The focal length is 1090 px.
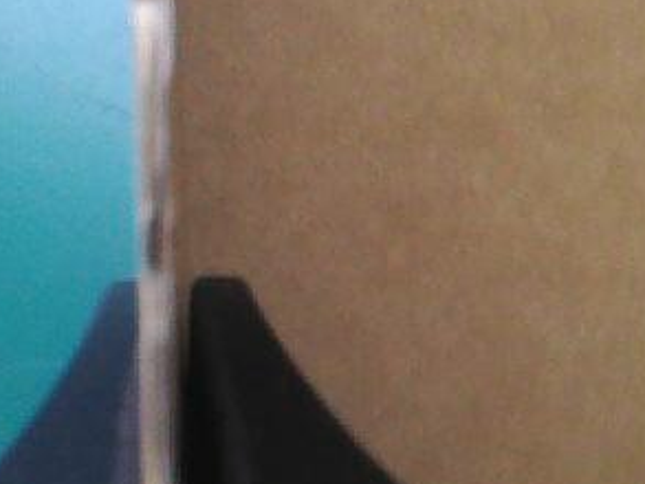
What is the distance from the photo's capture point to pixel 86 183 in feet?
1.219

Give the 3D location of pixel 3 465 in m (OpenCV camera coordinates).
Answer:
(-0.024, 0.017, 0.082)

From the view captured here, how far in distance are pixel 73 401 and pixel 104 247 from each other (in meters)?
0.283

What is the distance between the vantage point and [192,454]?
0.107m

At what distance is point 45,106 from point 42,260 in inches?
2.15

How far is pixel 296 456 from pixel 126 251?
0.289m

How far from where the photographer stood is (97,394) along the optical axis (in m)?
0.092

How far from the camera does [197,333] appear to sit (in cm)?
10.5

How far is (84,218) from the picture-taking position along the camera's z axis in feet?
1.219

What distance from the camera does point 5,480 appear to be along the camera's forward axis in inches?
3.13

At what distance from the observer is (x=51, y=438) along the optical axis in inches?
3.36

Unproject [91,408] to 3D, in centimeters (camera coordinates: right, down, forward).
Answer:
(-1.9, 1.3, 9.0)

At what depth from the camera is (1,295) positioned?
1.252 feet

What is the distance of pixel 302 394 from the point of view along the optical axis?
0.094m

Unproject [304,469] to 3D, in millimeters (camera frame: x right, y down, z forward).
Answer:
(-2, 16, 83)
